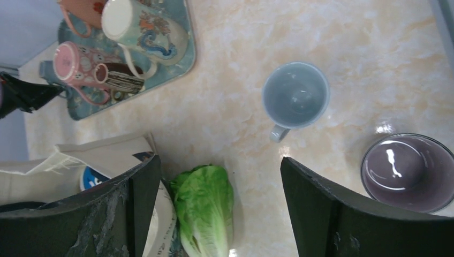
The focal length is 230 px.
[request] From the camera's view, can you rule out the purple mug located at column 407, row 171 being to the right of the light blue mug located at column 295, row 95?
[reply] no
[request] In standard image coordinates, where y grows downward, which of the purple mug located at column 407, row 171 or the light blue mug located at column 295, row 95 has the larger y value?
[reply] the purple mug
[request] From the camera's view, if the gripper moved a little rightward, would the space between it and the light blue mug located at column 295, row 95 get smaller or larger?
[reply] smaller
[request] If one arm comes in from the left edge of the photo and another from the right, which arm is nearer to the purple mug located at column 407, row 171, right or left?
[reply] right
